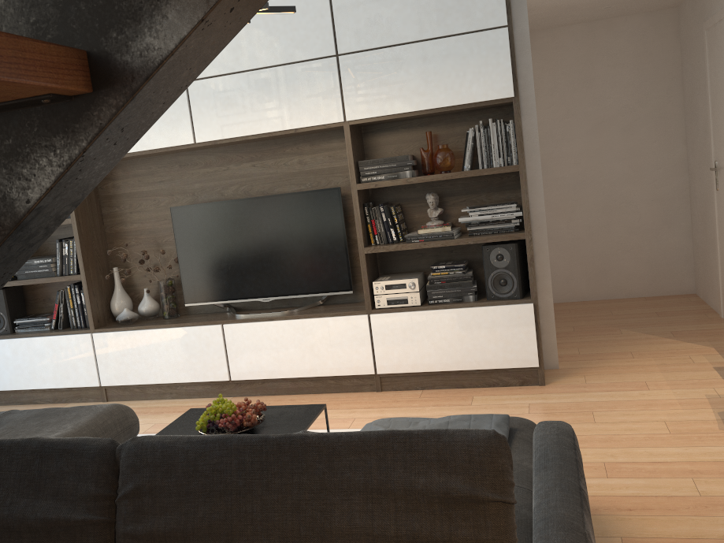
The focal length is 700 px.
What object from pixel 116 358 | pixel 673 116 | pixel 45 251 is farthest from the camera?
pixel 673 116

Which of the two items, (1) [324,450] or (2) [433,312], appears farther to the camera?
(2) [433,312]

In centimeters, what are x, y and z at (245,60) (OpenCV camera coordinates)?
(-72, -130, 426)

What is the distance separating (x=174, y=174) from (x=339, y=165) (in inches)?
47.4

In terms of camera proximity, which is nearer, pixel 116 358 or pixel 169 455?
pixel 169 455

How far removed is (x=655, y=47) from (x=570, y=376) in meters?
3.16

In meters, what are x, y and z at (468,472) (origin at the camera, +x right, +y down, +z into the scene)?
(0.15, 0.29, 1.01)

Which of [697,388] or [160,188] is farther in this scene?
[160,188]

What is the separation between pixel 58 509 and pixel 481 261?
3.57 m

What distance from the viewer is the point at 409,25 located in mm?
3999

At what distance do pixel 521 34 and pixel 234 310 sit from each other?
2.57 m

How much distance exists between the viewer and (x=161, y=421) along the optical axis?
437cm

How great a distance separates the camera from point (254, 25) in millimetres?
4212

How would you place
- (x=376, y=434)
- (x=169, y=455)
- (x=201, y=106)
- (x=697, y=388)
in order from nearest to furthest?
1. (x=376, y=434)
2. (x=169, y=455)
3. (x=697, y=388)
4. (x=201, y=106)

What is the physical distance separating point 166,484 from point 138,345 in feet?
12.6

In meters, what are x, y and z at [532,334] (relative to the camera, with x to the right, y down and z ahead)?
(1.00, 0.37, 4.13)

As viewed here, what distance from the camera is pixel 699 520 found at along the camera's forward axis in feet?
8.35

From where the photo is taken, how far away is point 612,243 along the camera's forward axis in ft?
20.3

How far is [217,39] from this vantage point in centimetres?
86

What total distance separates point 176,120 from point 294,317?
147cm

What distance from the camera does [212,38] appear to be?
2.78 feet

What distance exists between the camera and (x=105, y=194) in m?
5.01

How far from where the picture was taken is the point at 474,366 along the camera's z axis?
4240 mm
